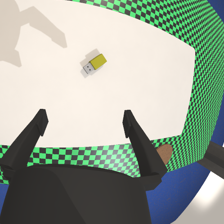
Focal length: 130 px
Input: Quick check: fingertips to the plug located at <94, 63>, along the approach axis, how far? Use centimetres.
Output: 8.6 centimetres
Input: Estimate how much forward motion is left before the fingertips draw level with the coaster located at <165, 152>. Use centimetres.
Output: 7.4 centimetres
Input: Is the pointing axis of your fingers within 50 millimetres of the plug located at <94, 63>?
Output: yep
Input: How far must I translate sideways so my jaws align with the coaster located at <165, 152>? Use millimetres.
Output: 184 millimetres to the right
